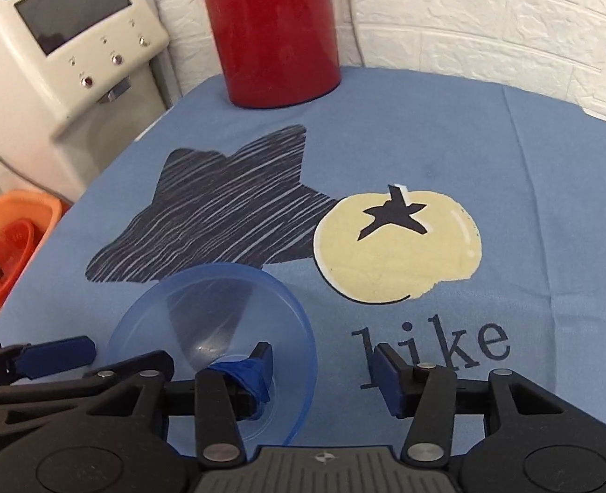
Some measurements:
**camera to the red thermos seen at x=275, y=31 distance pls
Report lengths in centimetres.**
30.5 cm

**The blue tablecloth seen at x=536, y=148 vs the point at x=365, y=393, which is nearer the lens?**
the point at x=365, y=393

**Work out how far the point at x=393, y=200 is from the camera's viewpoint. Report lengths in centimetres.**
23.7 cm

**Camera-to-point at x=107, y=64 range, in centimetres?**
35.1 cm

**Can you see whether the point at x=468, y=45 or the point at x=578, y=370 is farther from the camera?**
the point at x=468, y=45

